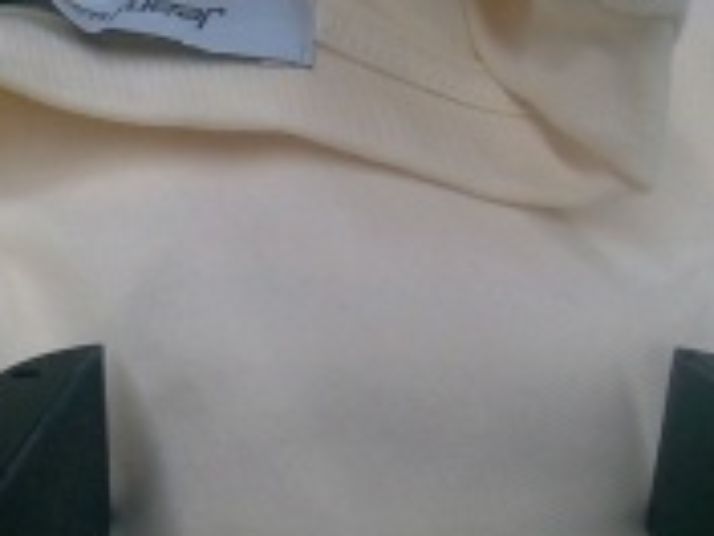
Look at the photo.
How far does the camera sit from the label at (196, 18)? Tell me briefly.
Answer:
About 11 centimetres.
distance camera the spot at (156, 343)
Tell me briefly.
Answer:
Roughly 9 centimetres from the viewpoint.
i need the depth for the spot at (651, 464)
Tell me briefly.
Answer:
That's 9 centimetres.
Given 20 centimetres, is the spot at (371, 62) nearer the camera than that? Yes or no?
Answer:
Yes.
